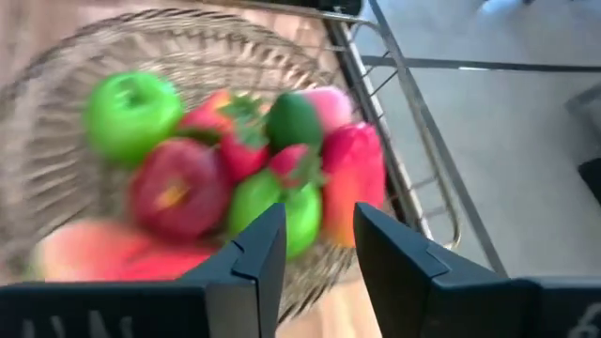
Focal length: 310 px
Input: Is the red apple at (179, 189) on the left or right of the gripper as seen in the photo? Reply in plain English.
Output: From the hand's current position, the red apple at (179, 189) is to the left.
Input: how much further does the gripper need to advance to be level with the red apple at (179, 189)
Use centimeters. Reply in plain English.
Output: Moving straight along its axis, the tool tip reaches the level of the red apple at (179, 189) after 10.3 centimeters.
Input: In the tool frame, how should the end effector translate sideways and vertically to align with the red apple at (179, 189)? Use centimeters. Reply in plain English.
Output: The alignment correction needed for the red apple at (179, 189) in the gripper's own frame is 9.2 centimeters to the left and 3.2 centimeters down.
